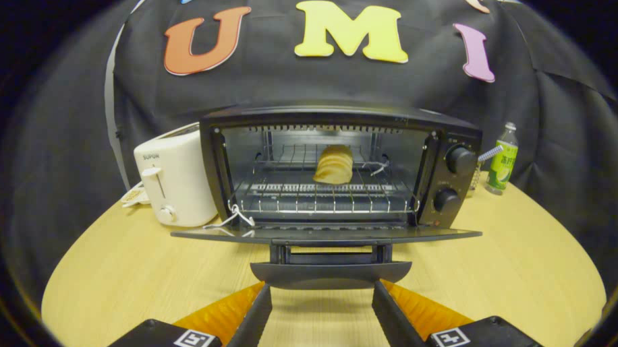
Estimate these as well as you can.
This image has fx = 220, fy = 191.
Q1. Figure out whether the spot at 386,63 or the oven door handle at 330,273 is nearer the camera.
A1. the oven door handle at 330,273

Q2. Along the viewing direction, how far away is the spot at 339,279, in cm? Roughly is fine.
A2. 13 cm

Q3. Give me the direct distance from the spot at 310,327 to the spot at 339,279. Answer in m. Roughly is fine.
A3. 0.09 m

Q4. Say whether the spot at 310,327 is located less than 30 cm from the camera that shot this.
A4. yes

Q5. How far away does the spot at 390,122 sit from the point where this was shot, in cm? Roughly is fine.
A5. 21 cm

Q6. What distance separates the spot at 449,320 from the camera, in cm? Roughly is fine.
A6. 7 cm

